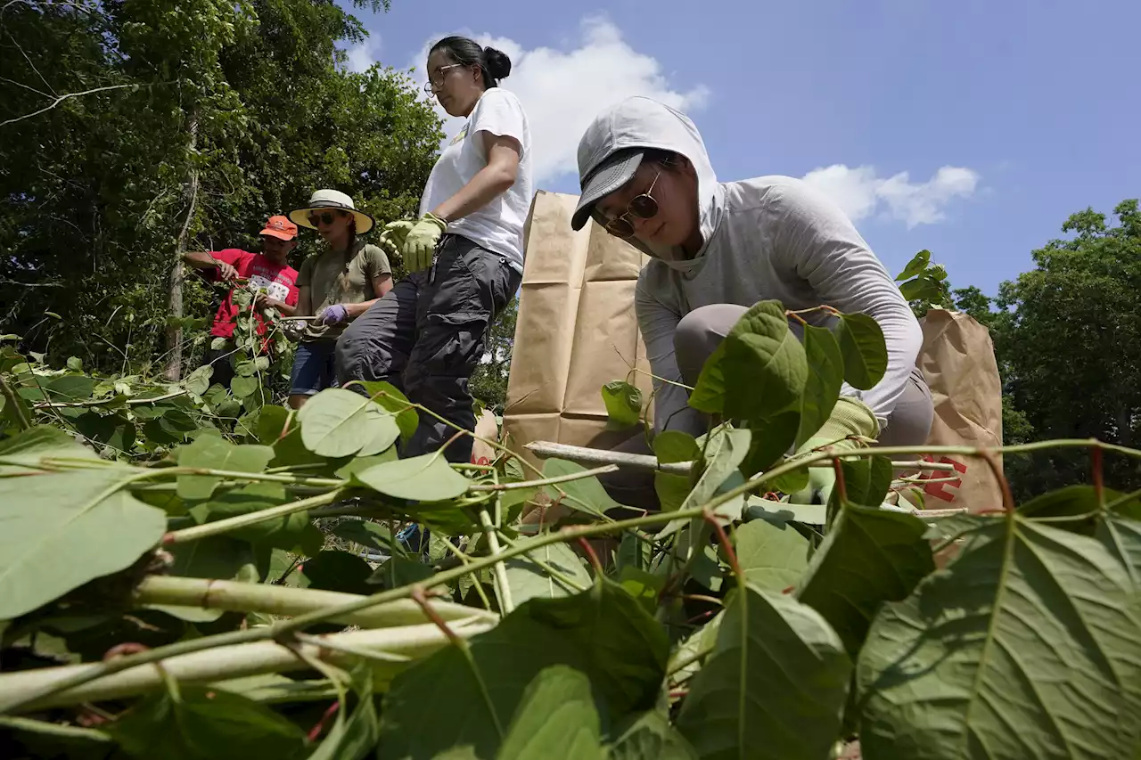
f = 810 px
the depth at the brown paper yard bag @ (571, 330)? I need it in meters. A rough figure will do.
2.3
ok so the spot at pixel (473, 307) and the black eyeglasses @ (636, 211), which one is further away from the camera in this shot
spot at pixel (473, 307)
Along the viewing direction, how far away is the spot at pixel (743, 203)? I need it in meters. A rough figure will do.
1.4
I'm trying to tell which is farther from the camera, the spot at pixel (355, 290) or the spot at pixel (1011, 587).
spot at pixel (355, 290)
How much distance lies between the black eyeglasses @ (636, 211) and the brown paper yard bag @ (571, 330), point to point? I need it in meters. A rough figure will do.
1.0
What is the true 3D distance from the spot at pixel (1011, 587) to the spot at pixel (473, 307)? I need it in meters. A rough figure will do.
1.4
